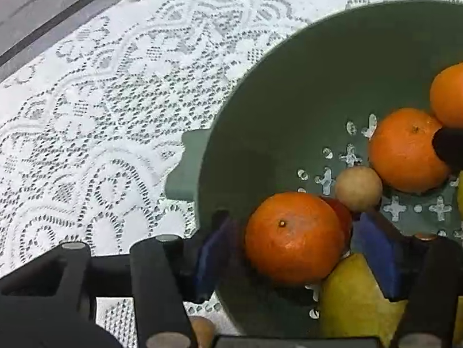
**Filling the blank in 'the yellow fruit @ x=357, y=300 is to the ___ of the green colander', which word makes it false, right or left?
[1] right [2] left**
2

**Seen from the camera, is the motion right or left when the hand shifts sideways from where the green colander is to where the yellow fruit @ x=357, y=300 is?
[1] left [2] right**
2

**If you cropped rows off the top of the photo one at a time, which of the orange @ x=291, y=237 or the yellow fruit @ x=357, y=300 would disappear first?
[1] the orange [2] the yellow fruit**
1

